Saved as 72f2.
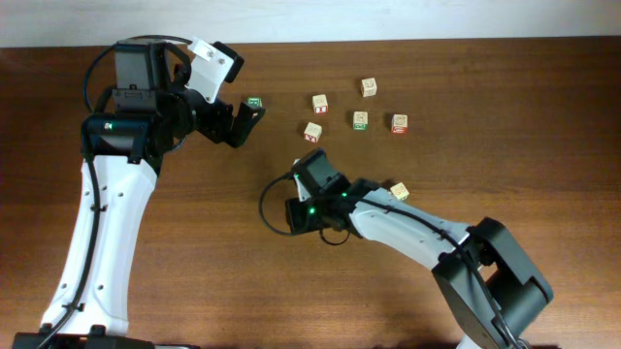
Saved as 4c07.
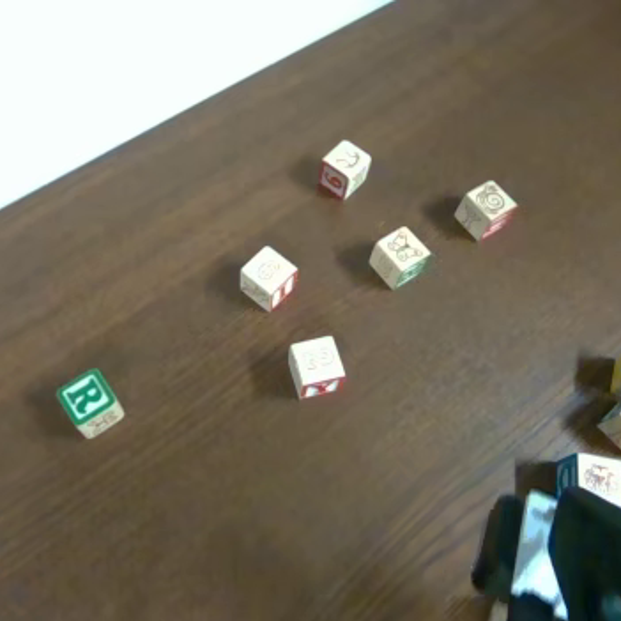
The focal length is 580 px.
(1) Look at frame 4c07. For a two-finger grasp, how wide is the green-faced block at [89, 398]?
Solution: 3.1 centimetres.
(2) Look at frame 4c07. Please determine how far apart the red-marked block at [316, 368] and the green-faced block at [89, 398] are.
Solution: 15.0 centimetres.
